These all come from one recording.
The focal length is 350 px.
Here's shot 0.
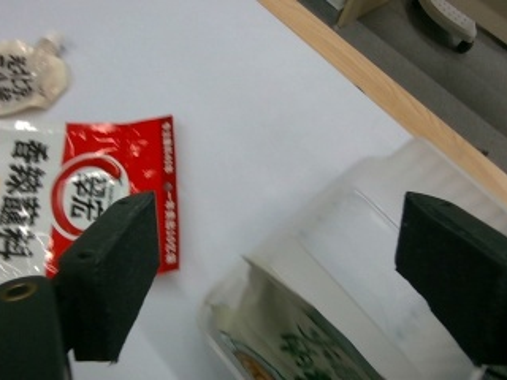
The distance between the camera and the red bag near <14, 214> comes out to 27 cm.
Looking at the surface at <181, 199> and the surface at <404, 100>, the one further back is the surface at <404, 100>.
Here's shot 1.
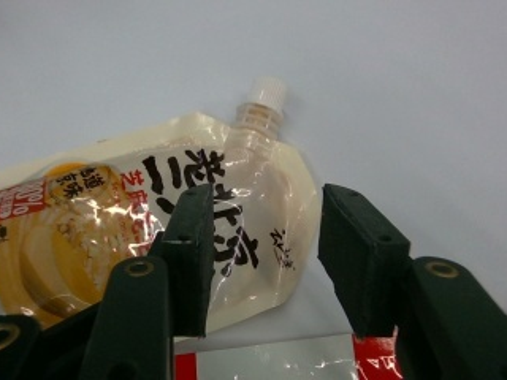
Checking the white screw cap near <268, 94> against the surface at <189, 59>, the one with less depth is the white screw cap near <268, 94>.
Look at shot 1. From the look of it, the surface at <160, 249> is 7 cm from the camera.
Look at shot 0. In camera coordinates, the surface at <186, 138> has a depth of 34 cm.
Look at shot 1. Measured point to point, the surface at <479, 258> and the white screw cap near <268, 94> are 11 cm apart.
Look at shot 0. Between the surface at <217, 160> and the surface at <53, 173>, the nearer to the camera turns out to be the surface at <53, 173>.
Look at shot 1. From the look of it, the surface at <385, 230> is 8 cm from the camera.
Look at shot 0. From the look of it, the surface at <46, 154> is 30 cm from the camera.
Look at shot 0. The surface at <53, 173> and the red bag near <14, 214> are 5 cm apart.
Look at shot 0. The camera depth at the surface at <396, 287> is 32 cm.
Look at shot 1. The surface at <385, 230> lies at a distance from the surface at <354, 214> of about 1 cm.
